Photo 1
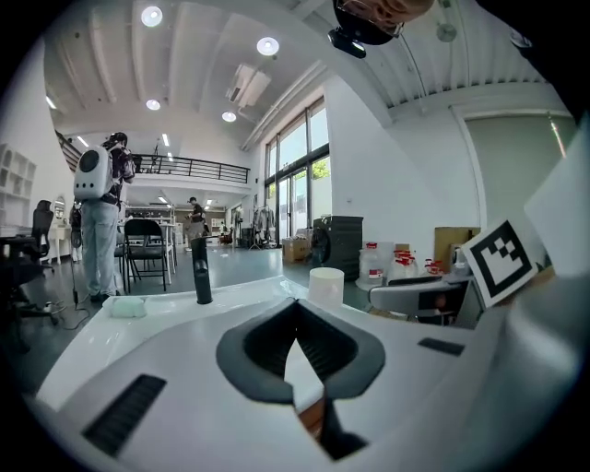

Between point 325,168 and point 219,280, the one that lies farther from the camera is point 325,168.
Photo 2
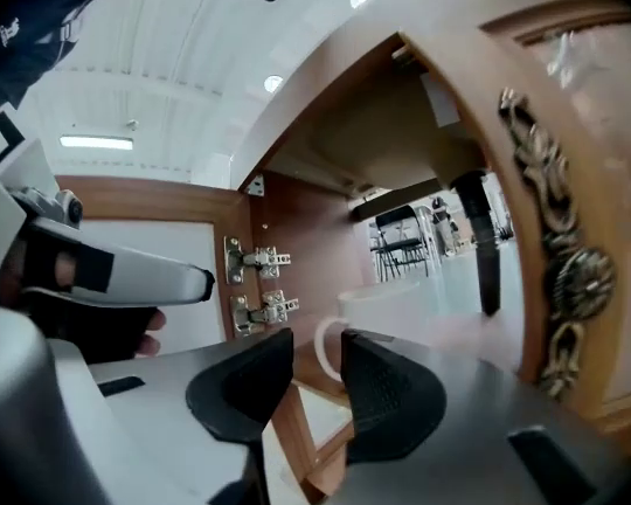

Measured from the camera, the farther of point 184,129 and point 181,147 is point 181,147.
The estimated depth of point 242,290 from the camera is 22 cm.
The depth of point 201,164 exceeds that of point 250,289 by 226 cm.
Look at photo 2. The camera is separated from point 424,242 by 165 cm.
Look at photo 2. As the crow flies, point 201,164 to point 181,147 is 43 cm.
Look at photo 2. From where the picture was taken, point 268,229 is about 27 cm away.
